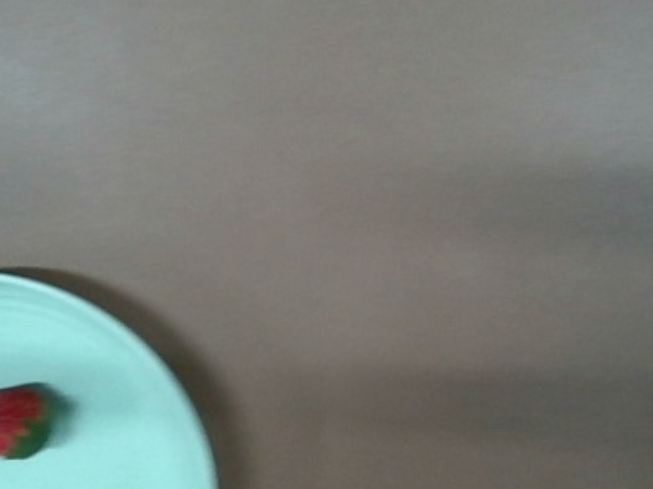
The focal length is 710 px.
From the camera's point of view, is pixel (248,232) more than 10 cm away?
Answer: Yes
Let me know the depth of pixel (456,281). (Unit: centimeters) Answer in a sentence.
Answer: Measured from the camera, pixel (456,281) is 31.3 cm away.
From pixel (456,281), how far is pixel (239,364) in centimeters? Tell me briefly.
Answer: Straight-line distance, pixel (456,281) to pixel (239,364): 10.4 cm.
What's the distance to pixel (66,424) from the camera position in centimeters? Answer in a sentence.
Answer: Measured from the camera, pixel (66,424) is 31.7 cm away.
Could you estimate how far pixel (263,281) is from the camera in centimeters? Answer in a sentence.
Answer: Pixel (263,281) has a depth from the camera of 31.3 cm.
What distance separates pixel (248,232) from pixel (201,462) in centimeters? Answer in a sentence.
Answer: The straight-line distance between pixel (248,232) and pixel (201,462) is 10.2 cm.
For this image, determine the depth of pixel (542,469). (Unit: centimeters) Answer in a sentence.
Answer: Measured from the camera, pixel (542,469) is 32.6 cm away.
